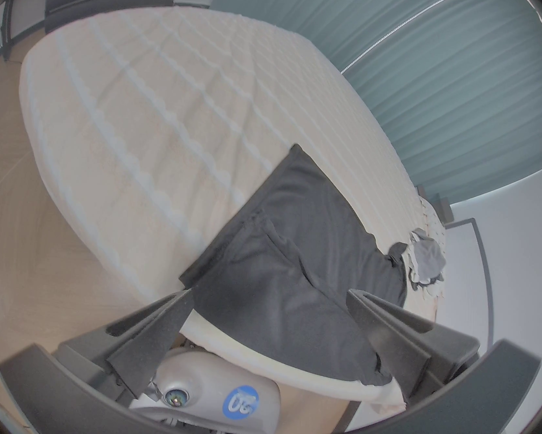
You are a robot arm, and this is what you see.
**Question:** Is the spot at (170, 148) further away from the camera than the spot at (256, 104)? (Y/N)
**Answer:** N.

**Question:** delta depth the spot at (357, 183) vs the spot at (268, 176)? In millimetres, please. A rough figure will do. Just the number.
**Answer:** 176

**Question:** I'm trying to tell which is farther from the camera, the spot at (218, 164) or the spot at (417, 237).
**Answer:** spot at (417, 237)

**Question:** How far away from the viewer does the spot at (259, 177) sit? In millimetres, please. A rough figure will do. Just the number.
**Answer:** 239

